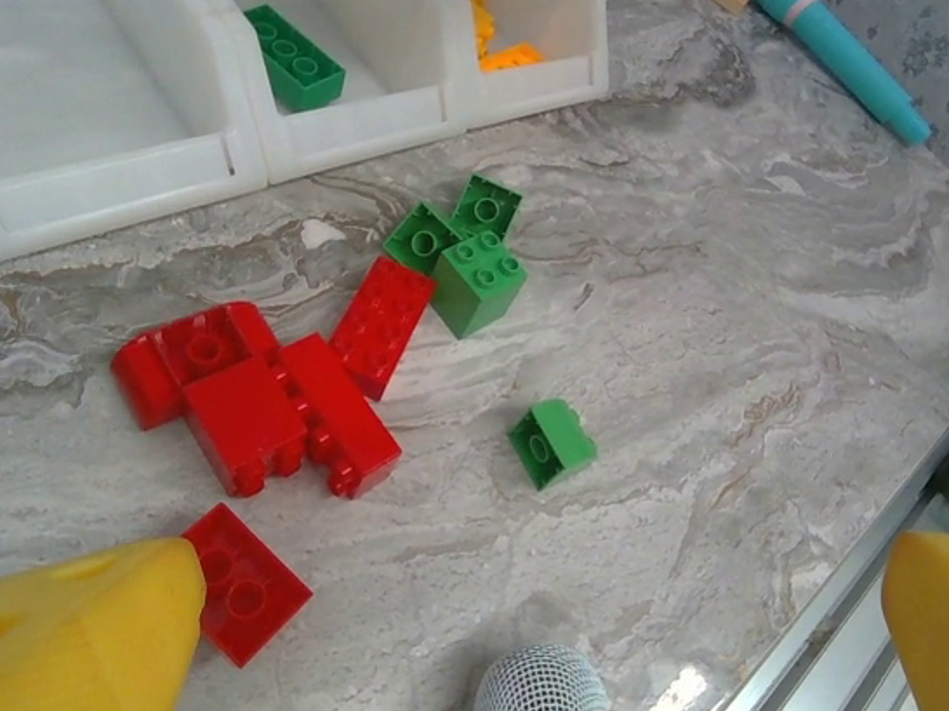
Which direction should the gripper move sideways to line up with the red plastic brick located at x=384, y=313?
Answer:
Left.
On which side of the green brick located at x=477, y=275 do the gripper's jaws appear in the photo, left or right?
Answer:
Right.
